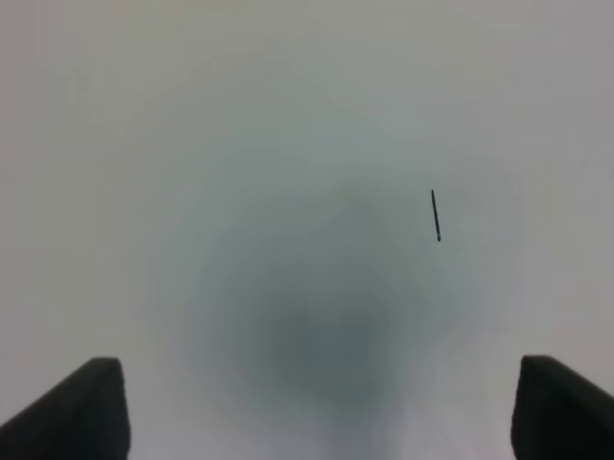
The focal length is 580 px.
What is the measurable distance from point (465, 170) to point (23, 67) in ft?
1.174

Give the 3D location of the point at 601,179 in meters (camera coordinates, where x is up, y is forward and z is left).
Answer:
(0.033, 0.417, -0.209)

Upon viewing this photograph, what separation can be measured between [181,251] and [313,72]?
0.170 meters

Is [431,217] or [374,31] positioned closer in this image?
[431,217]

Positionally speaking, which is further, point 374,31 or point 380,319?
point 374,31

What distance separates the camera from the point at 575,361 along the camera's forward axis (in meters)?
0.396

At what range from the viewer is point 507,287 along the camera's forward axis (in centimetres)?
40.9

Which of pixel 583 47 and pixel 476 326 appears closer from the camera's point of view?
pixel 476 326

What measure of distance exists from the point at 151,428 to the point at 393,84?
306mm

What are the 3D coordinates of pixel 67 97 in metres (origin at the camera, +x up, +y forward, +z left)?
(0.103, 0.466, 0.189)

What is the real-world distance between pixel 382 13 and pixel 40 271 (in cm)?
32.6

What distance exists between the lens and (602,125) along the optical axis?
0.424 m

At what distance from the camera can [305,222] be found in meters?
0.431

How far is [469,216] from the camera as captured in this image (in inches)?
16.56

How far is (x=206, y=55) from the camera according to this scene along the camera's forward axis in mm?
463

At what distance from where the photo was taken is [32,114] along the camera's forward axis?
1.529ft

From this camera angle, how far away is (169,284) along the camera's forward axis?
1.415 ft

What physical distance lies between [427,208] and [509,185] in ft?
0.199

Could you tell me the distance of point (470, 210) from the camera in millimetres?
421

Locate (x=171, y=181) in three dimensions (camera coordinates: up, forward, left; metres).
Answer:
(0.035, 0.446, 0.103)

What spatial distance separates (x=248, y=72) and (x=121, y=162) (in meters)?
0.121
